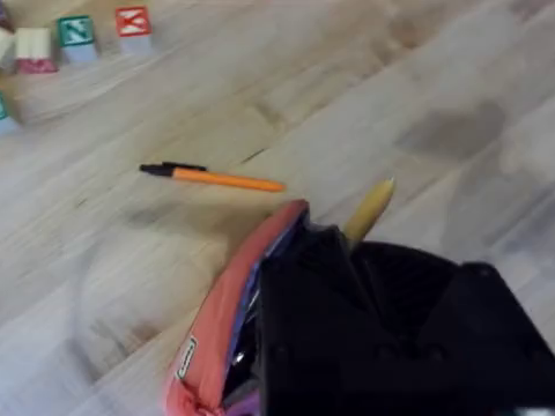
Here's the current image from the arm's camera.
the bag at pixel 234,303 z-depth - 309 mm
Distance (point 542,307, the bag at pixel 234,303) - 362 mm
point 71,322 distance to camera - 379 mm
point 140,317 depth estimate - 391 mm
